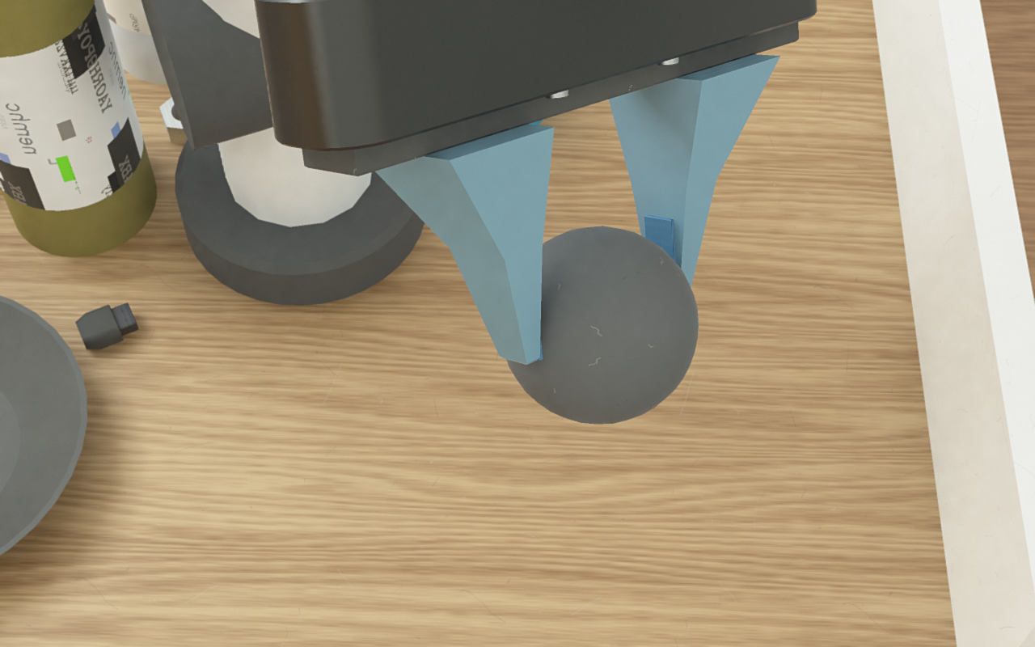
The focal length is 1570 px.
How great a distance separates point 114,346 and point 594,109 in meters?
0.290

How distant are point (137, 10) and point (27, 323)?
0.182 metres

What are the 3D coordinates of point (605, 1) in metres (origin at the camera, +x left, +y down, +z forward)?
(-0.017, -0.064, 0.312)

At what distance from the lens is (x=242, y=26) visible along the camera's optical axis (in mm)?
655

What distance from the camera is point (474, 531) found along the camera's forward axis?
0.728 metres

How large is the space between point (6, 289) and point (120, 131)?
107 mm

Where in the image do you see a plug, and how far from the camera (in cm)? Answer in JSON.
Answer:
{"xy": [106, 326], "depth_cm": 77.3}

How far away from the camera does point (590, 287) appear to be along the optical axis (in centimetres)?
32.9

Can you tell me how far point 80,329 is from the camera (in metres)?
0.773

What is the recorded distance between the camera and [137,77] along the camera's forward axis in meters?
0.876

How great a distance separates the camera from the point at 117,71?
2.443ft

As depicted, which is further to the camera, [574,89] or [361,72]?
[574,89]

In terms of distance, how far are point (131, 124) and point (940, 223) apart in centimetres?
39.7

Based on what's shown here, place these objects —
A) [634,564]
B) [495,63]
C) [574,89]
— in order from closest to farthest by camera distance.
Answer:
[495,63] < [574,89] < [634,564]

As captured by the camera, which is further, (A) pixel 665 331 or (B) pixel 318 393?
(B) pixel 318 393

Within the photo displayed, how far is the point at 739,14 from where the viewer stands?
342 mm

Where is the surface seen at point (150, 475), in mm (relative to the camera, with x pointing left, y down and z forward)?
(173, 72, 741)

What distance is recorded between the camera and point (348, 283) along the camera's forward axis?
2.573 ft
